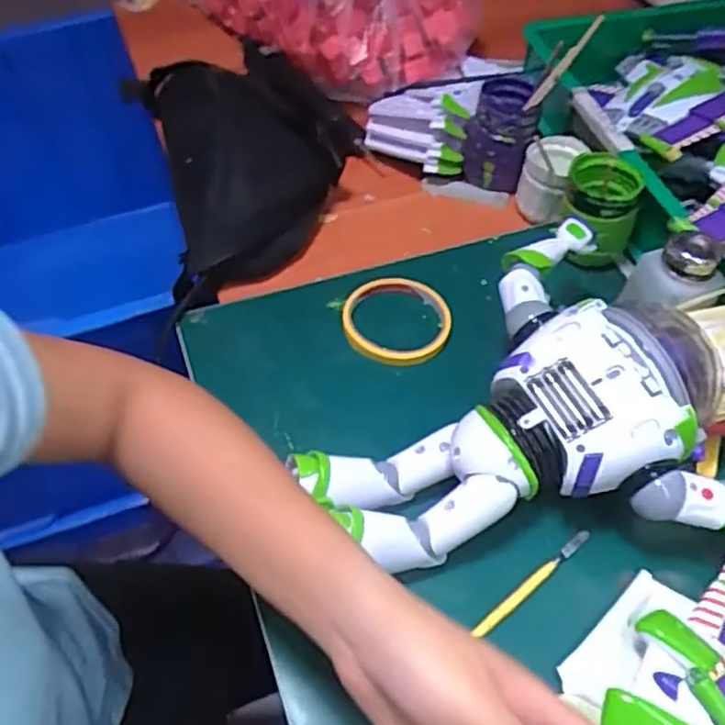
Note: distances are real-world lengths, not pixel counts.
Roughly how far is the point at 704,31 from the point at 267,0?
0.47 metres

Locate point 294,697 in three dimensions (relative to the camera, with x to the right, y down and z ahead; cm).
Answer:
(-4.1, 20.1, 41.4)

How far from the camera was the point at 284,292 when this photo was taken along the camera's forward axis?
1.959ft

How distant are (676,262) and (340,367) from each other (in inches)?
10.48

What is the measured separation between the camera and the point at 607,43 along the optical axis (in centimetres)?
73.7

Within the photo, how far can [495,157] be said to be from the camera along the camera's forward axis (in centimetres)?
66.9

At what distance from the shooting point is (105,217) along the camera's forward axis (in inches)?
46.99

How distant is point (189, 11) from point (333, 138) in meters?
0.37

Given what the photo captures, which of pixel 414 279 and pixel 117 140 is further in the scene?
pixel 117 140

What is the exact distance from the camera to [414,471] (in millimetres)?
469

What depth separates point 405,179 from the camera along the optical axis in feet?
2.33

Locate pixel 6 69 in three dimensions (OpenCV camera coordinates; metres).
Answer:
(-0.528, -0.436, 1.021)

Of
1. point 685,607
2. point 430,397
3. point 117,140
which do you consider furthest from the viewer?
point 117,140

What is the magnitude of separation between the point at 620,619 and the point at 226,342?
35.4cm

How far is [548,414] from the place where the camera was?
43.8cm

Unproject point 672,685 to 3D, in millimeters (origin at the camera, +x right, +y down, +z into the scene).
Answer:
(173, 180, 384)

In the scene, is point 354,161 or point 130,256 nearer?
point 354,161

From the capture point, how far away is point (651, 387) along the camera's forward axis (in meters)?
0.43

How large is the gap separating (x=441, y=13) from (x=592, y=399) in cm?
50.2

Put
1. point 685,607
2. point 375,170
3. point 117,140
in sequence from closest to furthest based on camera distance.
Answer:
1. point 685,607
2. point 375,170
3. point 117,140

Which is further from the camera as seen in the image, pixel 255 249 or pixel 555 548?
pixel 255 249

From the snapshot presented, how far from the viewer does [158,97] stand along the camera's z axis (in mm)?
716

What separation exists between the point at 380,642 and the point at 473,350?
0.33m
